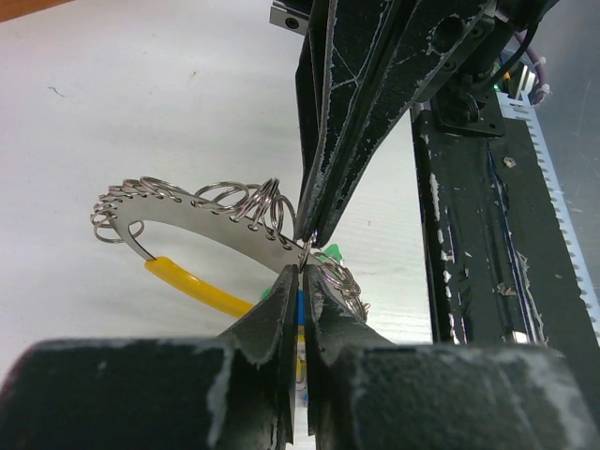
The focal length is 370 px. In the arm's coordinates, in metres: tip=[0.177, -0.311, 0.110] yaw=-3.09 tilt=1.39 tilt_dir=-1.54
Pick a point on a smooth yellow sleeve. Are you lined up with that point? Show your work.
Smooth yellow sleeve: pixel (178, 278)
Where the gripper would land if it went straight down: (299, 271)
Offset right in the image: about -0.057 m
Offset up in the image: about 0.010 m
Image right, in the arm's axes = (cos(yaw), sin(yaw)) = (cos(-3.09), sin(-3.09)) = (-0.999, -0.052)
Image up, in the arm's axes = (-sin(yaw), cos(yaw)) = (0.052, -0.999)
Move = offset right * image right + offset up * image up = -0.057 * (-0.999, -0.052) + 0.010 * (0.052, -0.999) = (0.057, -0.007) m
New position = tip + move = (0.177, -0.311) + (0.057, -0.007) = (0.234, -0.318) m
Distance to move = sqrt(0.057^2 + (-0.007)^2) = 0.057 m
Lined up (within 0.02 m)? 0.057 >= 0.02, so no
